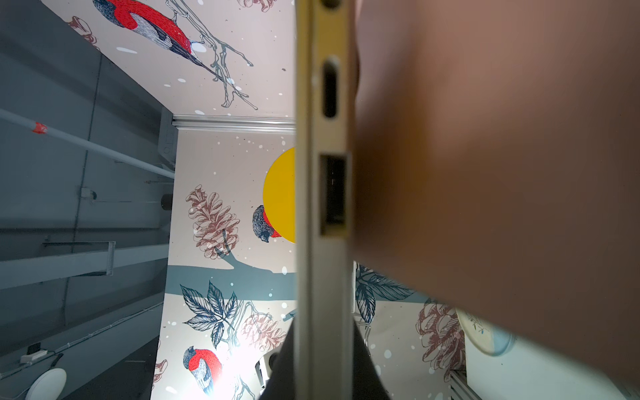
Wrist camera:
Question: how far is it the point at (x=201, y=335) to the point at (x=274, y=290)
(in centimetres)
Answer: 26.1

Question: Length of the straight line joining the point at (x=445, y=378) and the point at (x=59, y=197) (centimetres)?
Answer: 306.6

Question: distance camera the point at (x=274, y=290)
(in centimetres)
Answer: 74.1

Question: Work out how far the point at (x=489, y=370) is from the camera's viewpoint. (in centimetres)
Answer: 54.6

Question: Find the real distance, not the image one, between the point at (x=409, y=350) and the point at (x=174, y=84). (in centimetres)
Answer: 101.4

